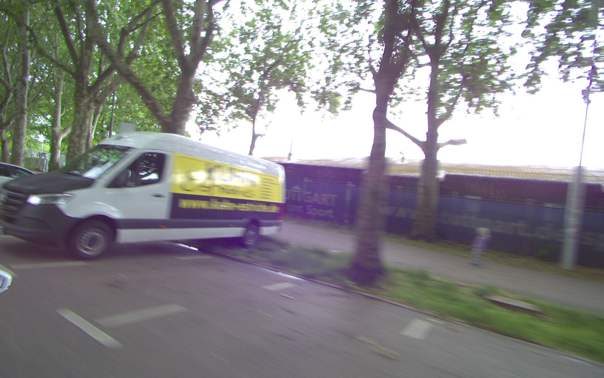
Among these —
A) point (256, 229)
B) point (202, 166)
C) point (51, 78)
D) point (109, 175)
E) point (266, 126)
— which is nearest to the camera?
point (109, 175)

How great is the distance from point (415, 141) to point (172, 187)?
422 inches

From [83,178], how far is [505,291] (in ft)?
29.1

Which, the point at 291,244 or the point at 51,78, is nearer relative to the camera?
the point at 291,244

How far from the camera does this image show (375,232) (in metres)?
6.72

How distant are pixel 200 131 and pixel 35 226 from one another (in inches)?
661

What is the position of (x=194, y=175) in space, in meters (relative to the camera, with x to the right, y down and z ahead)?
(-2.53, -0.48, 7.23)

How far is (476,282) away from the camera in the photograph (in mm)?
7509

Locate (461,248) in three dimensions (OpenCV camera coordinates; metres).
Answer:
(6.20, 1.93, 12.21)

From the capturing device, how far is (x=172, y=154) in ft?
22.0

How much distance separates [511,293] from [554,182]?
11672 millimetres

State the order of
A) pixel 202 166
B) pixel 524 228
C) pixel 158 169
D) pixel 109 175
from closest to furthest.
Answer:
pixel 109 175 < pixel 158 169 < pixel 202 166 < pixel 524 228

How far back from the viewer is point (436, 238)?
1270 centimetres

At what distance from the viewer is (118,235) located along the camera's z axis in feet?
19.3

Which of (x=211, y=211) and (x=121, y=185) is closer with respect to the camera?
(x=121, y=185)

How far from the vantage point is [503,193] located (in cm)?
1674

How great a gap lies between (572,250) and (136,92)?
49.0ft

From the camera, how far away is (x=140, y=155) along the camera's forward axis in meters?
6.09

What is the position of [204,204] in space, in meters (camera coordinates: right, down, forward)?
(-2.38, 0.16, 7.45)

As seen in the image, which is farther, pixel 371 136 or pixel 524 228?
pixel 524 228

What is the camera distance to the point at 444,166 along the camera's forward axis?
66.2ft

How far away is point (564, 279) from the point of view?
894cm

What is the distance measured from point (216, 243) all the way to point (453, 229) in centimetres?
992
